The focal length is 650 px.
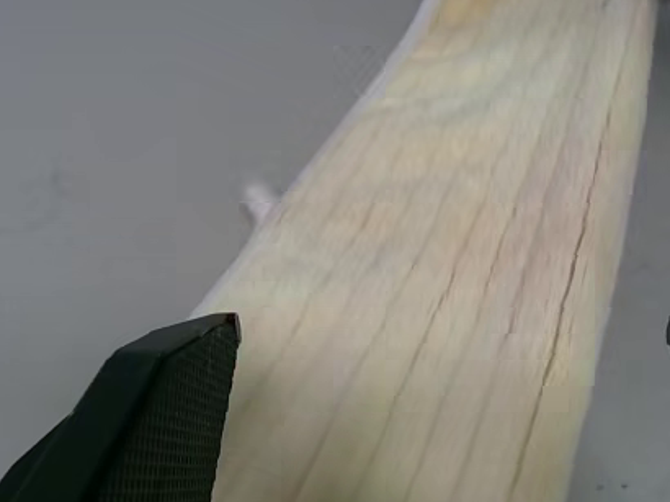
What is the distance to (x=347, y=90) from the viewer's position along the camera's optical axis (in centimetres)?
26.3

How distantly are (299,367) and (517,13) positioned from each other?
192mm

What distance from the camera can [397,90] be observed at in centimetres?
25.6

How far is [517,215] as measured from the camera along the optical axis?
7.67 inches

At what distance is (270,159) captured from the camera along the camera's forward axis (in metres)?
0.237

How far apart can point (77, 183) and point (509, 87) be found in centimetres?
16.2

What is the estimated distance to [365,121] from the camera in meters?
0.244

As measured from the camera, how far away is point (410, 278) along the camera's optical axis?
18.4 centimetres

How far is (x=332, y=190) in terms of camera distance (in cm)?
21.7

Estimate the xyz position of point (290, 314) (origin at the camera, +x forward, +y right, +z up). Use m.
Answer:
(0.180, -0.012, -0.018)

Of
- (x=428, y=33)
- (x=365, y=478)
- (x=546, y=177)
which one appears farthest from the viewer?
(x=428, y=33)

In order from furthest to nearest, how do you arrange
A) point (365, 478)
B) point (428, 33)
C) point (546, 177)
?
1. point (428, 33)
2. point (546, 177)
3. point (365, 478)

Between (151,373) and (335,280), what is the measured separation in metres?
0.117

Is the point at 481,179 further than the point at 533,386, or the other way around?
the point at 481,179

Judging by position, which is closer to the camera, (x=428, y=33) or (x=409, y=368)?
(x=409, y=368)

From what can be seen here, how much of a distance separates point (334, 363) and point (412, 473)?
0.119 ft

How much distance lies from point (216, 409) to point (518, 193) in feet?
0.450

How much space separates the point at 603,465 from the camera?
14.4cm

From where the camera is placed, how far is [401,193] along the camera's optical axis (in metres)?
0.211

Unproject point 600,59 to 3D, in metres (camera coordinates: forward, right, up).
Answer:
(0.240, 0.101, 0.073)

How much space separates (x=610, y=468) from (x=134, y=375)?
0.385 feet

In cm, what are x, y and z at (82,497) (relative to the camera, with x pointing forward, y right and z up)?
(5.9, -2.3, -2.2)
